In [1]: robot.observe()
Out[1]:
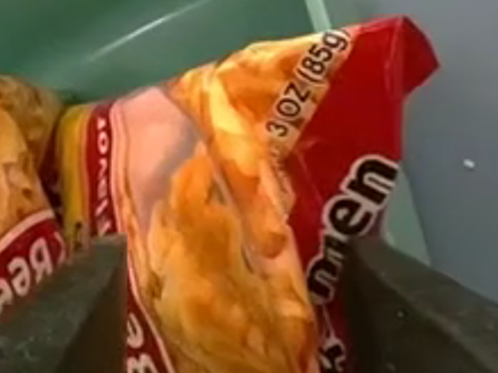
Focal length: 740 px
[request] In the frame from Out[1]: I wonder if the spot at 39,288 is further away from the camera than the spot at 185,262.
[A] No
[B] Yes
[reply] A
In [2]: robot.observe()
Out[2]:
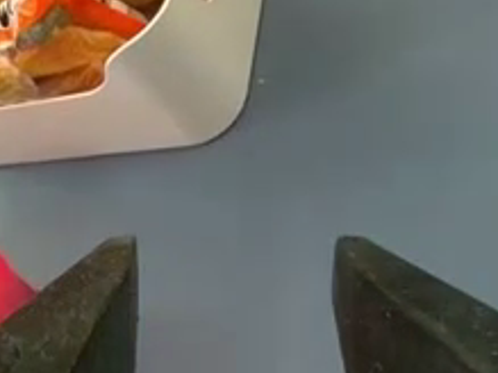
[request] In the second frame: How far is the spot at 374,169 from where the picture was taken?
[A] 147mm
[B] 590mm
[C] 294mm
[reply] C
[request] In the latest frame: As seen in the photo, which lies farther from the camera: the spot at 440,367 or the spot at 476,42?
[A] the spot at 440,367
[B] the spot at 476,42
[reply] B
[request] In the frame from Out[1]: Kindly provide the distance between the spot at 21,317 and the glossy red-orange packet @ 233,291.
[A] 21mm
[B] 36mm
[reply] B
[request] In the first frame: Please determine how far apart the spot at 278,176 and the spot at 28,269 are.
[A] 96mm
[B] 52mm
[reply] B
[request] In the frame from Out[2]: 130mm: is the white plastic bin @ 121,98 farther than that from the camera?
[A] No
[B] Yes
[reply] B
